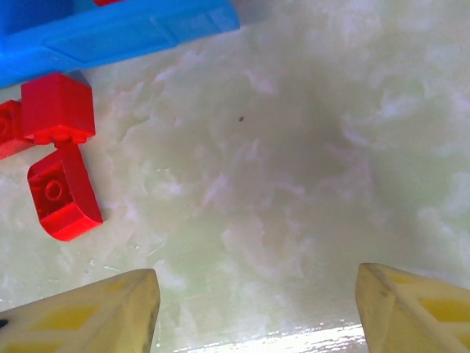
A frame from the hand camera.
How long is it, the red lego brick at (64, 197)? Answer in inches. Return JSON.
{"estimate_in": 2.3}
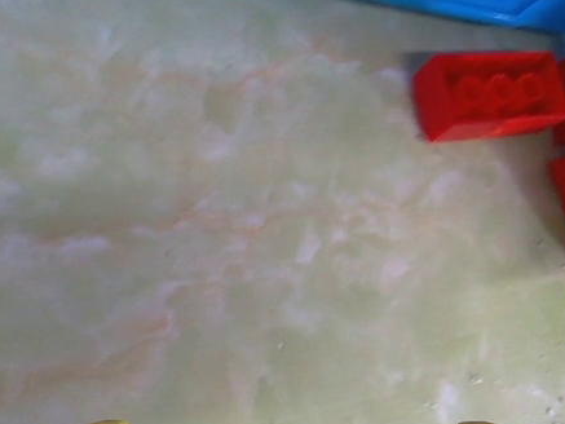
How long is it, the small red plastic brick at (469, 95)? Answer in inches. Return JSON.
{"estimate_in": 2.7}
